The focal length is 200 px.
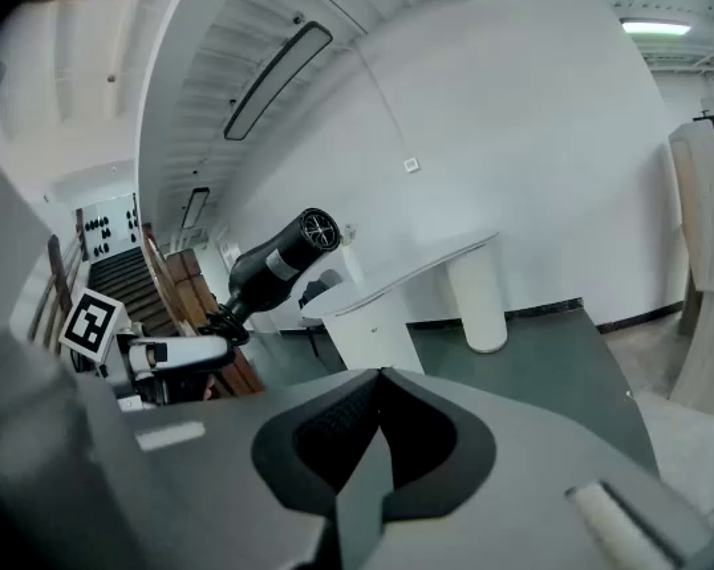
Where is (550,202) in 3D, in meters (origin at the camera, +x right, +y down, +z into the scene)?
(1.201, -0.519, 0.861)

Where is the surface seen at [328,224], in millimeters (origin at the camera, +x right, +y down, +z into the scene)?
(-27, -56, 182)

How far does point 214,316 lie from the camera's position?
22.4 centimetres

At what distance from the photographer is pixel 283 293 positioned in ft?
0.767

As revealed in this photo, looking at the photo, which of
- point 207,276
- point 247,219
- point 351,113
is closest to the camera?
point 351,113

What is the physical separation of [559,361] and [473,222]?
104.8 cm

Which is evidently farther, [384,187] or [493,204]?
[384,187]

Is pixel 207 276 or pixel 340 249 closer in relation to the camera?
pixel 340 249

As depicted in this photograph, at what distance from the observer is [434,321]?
1.660m

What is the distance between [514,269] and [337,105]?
1945 mm

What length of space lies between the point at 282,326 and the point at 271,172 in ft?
7.468

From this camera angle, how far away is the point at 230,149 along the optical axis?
6.354ft

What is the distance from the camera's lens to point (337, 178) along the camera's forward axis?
1.641 m

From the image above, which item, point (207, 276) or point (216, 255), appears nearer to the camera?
point (216, 255)

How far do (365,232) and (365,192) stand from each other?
1.108 feet

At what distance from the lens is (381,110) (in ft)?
3.951

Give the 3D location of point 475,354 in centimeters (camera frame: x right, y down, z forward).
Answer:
(80.3, 49.2, 119.9)

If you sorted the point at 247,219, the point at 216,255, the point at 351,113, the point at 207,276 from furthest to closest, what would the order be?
the point at 207,276 > the point at 216,255 > the point at 247,219 > the point at 351,113

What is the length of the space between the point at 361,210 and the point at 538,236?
4.462 ft

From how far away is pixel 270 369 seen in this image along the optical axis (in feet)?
7.270

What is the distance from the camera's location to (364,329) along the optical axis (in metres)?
0.879

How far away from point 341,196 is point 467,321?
1436 mm

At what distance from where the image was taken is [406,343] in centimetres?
100.2
